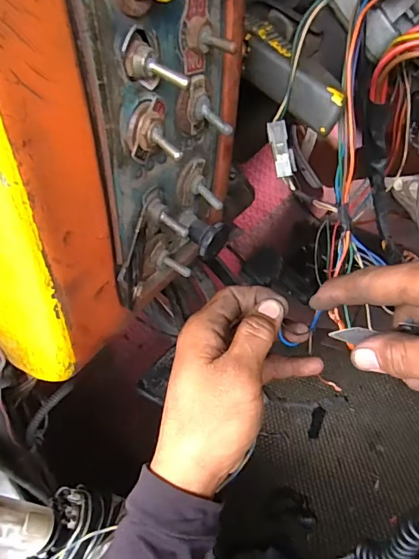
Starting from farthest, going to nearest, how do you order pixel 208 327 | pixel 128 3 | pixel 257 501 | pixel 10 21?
pixel 257 501, pixel 208 327, pixel 128 3, pixel 10 21

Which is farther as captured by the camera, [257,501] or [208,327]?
[257,501]

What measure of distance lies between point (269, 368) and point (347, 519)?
366 mm

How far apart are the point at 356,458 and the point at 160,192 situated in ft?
1.75

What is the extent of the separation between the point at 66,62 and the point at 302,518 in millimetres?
581

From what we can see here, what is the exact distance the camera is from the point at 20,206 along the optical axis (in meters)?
0.18

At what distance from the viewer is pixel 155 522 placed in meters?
0.24

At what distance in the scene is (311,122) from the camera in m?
0.29

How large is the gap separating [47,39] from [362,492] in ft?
2.03

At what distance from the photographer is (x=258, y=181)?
101.5 cm

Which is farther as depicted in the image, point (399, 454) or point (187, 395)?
point (399, 454)

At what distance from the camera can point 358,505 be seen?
22.15 inches

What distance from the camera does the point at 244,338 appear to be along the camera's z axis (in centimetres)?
27.0

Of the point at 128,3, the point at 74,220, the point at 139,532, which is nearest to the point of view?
the point at 128,3

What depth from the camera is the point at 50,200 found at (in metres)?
0.18

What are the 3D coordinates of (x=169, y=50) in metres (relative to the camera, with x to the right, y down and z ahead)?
(-0.017, -0.103, 0.208)

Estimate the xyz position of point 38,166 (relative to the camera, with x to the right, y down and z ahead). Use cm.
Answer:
(-6.2, -4.1, 17.3)

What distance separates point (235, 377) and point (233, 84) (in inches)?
6.70

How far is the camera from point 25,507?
31.5 cm

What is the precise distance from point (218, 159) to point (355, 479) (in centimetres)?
50.9

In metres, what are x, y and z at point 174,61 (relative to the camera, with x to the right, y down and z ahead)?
(-0.015, -0.101, 0.214)

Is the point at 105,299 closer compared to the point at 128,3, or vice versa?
the point at 128,3

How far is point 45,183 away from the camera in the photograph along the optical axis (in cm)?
17.9
